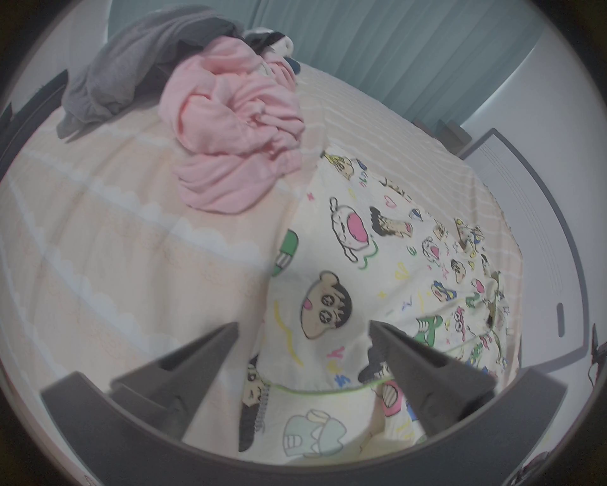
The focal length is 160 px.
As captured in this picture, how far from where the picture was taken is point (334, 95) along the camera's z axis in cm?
39.5

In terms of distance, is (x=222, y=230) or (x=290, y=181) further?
(x=290, y=181)

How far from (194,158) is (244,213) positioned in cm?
6.0

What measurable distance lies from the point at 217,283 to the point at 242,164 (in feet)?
0.30

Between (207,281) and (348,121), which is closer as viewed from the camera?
(207,281)

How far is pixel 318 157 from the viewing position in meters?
0.18

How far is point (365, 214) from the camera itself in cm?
16.4

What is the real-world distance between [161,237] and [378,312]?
6.79 inches

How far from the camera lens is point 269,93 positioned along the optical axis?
128 millimetres

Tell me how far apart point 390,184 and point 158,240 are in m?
0.27

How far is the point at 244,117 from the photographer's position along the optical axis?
0.12 meters

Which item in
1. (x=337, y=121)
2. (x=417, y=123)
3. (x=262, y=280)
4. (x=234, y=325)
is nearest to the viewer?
(x=234, y=325)

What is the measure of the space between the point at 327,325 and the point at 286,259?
0.178 feet

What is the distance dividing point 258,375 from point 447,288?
247 mm

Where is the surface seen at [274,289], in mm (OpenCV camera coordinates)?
(-19, 31, 105)

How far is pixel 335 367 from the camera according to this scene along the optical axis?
0.300ft

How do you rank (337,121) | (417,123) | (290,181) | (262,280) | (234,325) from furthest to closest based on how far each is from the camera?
(417,123) → (337,121) → (290,181) → (262,280) → (234,325)

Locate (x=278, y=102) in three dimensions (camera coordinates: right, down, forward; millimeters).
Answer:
(-26, -144, 135)

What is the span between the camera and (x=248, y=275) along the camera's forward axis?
0.349ft

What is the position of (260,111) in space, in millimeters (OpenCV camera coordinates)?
(-40, -124, 127)

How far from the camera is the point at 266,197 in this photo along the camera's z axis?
0.451ft

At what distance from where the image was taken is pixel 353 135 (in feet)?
0.91

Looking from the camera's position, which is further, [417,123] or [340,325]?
[417,123]
